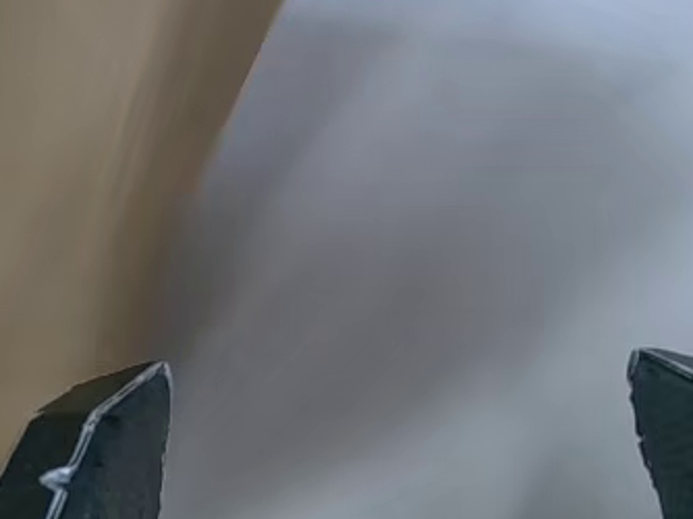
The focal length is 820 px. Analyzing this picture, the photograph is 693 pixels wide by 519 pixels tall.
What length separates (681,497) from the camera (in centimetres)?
9.1

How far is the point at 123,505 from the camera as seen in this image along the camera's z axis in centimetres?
7.9

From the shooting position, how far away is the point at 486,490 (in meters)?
0.14

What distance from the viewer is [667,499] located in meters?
0.10

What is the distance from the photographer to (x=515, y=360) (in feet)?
0.51
